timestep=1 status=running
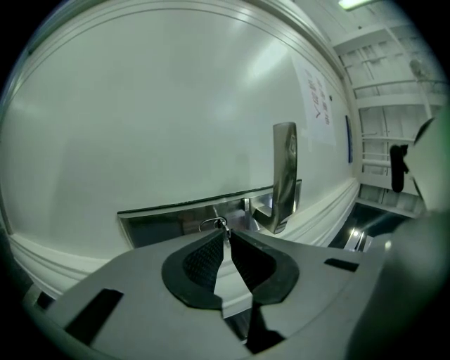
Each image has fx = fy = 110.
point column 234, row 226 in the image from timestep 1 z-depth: 14.6 centimeters
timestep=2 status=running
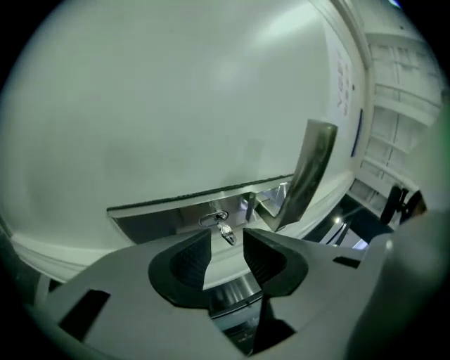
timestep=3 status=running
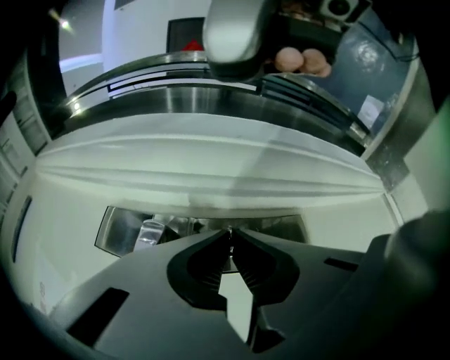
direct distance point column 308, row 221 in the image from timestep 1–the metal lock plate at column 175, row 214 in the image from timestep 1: 26.6 centimeters
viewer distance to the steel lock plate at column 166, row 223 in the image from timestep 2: 10.0 centimeters
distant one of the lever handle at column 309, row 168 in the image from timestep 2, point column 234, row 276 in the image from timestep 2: Point column 234, row 276 in the image from timestep 2
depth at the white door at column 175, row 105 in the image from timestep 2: 6.8 centimeters
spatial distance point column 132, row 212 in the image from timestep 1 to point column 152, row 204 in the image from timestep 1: 3.1 centimeters
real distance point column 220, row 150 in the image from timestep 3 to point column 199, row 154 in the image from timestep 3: 3.2 centimeters
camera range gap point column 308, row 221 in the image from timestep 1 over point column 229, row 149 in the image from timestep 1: 5.9 centimeters
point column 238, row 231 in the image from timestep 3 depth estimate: 9.9 centimeters
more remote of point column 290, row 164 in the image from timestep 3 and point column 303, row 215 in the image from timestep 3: Point column 290, row 164 in the image from timestep 3
